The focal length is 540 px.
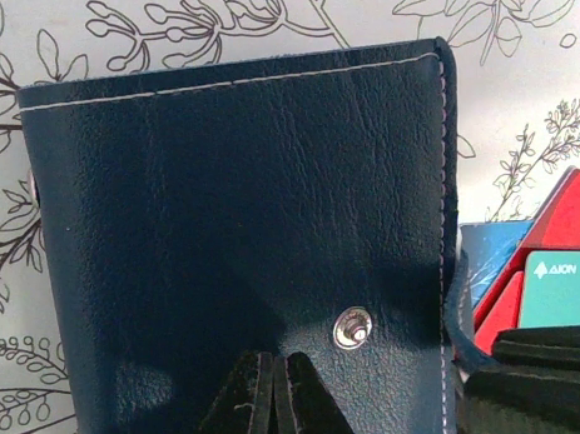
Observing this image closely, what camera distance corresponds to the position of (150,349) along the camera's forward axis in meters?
0.088

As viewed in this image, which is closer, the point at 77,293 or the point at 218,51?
the point at 77,293

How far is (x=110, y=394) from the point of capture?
0.287 feet

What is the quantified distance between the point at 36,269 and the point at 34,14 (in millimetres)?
44

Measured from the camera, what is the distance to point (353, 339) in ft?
0.347

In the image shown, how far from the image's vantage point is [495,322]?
5.87 inches

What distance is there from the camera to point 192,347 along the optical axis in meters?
0.091

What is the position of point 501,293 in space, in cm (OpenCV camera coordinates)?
(5.7, 2.0, 14.9)

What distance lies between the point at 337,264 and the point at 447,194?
0.027m

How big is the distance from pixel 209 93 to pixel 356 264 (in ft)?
0.137

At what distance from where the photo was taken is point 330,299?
0.331 feet

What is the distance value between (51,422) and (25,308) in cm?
2.3

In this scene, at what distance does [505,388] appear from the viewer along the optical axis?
77 mm

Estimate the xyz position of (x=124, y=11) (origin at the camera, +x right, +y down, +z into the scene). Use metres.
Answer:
(-0.029, -0.037, 0.093)

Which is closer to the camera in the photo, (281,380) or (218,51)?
(281,380)

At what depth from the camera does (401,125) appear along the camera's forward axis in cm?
9.9
